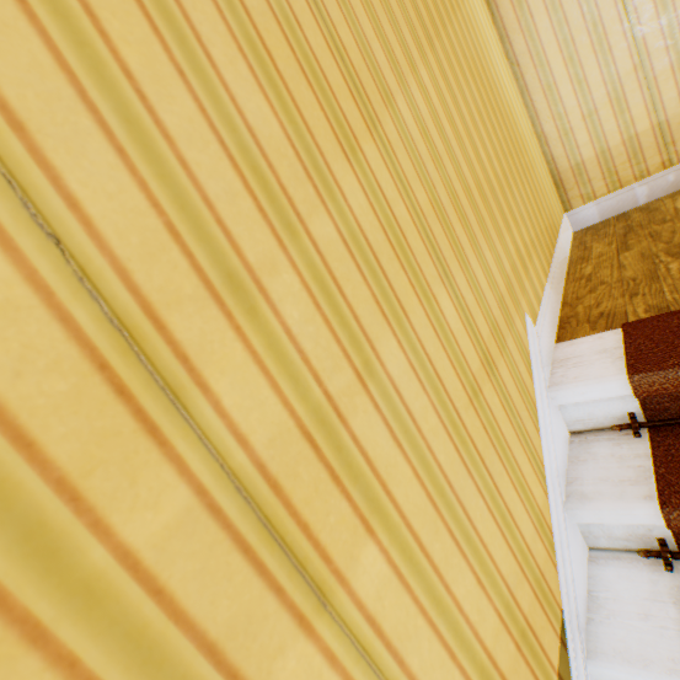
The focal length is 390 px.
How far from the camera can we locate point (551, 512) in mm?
1182

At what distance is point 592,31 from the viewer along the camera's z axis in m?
2.56

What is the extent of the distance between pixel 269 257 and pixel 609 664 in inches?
54.1

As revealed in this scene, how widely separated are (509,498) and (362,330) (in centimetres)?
64

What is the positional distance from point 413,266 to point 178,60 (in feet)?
1.91

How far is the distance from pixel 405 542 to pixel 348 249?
529 mm

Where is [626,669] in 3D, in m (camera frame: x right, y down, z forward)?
(0.76, 0.87, 1.00)

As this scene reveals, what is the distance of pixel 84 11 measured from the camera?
48 centimetres

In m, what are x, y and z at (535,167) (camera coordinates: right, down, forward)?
(1.28, -1.12, 2.61)

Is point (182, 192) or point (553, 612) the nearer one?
point (182, 192)

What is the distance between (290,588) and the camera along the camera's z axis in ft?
1.51

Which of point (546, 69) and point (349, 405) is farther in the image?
point (546, 69)

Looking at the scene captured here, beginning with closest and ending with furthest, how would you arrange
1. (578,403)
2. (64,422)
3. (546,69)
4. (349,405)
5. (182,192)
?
(64,422), (182,192), (349,405), (578,403), (546,69)

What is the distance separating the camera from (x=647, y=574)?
1165 millimetres

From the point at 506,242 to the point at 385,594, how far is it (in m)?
1.41

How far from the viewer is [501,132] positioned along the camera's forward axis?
81.8 inches

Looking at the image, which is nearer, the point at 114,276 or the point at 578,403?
the point at 114,276

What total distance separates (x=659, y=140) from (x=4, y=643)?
3.65m

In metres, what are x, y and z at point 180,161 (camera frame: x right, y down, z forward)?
(-0.21, -0.23, 0.52)

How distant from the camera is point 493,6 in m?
2.74

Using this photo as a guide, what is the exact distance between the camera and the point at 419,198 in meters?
1.07

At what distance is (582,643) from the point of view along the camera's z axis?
1.07 meters

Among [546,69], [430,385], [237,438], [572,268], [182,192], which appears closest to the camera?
[237,438]
